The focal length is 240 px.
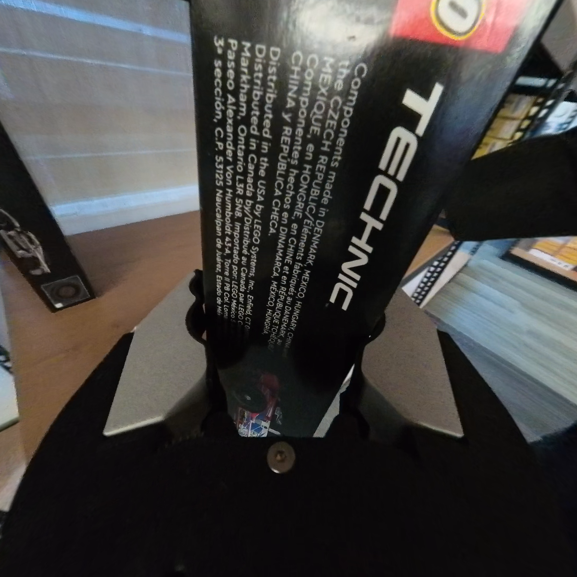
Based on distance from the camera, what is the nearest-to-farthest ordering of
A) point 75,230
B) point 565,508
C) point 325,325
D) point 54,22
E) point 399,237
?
point 399,237 < point 325,325 < point 565,508 < point 54,22 < point 75,230

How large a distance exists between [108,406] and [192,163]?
0.813m

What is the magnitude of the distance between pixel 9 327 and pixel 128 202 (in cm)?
39.8

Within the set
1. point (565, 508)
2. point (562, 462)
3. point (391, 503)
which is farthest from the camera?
point (562, 462)

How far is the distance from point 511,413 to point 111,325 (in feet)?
5.242

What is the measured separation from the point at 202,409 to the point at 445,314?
1843 millimetres

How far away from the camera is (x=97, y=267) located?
0.534 meters

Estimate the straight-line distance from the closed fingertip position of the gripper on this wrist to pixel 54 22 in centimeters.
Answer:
68.4

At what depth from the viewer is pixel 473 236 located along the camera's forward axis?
259 mm

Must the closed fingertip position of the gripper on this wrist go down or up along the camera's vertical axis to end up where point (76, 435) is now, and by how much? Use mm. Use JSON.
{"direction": "down", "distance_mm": 49}

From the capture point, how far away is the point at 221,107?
0.063 meters

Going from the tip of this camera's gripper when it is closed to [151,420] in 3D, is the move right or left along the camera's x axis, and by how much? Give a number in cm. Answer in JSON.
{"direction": "left", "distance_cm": 3.4}

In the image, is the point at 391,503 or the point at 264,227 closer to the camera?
the point at 391,503

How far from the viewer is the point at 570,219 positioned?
0.574 ft

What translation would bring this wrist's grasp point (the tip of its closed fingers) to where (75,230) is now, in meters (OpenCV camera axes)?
(-0.540, -0.132, 0.461)

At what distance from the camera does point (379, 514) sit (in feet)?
0.140

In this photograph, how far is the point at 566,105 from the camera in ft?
4.496

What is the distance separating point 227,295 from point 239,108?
0.062 meters

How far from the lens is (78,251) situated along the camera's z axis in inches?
22.33

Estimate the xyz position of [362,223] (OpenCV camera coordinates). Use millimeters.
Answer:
(21, -19, 69)

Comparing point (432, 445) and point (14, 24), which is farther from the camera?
point (14, 24)

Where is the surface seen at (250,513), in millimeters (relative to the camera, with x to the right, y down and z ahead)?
(-7, 40, 43)

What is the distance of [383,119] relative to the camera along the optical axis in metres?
0.056

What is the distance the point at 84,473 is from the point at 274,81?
9.7 centimetres

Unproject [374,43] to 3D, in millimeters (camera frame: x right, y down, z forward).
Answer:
(18, -50, 50)

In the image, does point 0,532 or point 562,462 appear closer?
point 0,532

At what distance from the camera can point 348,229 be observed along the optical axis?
0.071 m
